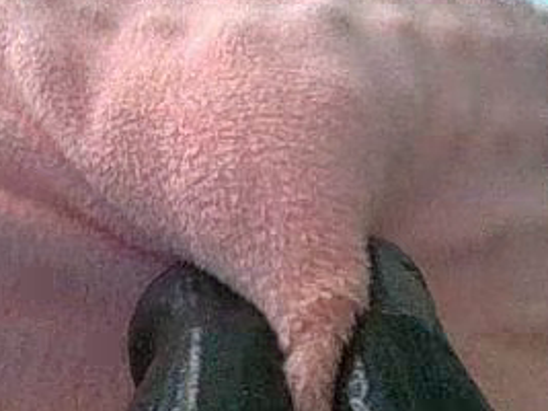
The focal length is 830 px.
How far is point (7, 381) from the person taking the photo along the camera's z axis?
0.305 ft

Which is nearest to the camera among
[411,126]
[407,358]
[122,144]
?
[407,358]

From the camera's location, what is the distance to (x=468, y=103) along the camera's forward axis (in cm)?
13.5

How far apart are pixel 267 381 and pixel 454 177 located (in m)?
0.068

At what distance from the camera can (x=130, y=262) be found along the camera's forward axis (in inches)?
3.79

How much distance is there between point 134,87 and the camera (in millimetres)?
94

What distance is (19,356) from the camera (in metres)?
0.094

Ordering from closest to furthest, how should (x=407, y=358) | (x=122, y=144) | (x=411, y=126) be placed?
(x=407, y=358) < (x=122, y=144) < (x=411, y=126)

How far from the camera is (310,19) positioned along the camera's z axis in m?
0.106

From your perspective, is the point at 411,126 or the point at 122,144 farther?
the point at 411,126

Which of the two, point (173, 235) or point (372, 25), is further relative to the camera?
point (372, 25)

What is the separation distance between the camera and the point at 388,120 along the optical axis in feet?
0.340

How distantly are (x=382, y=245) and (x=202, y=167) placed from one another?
20mm

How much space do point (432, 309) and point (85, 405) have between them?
0.041 meters

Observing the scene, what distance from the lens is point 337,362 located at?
71 mm

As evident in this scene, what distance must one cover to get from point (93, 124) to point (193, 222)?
20 mm

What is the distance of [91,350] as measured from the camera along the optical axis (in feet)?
0.318

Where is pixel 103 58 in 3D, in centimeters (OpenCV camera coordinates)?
(-2.2, -1.8, 10.4)

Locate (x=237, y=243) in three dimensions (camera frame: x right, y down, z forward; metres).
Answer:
(-0.004, 0.004, 0.079)

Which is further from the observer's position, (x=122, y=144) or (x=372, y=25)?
(x=372, y=25)

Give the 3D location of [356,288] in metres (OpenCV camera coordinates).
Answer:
(0.007, 0.008, 0.075)

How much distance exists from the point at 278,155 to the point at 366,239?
12 millimetres
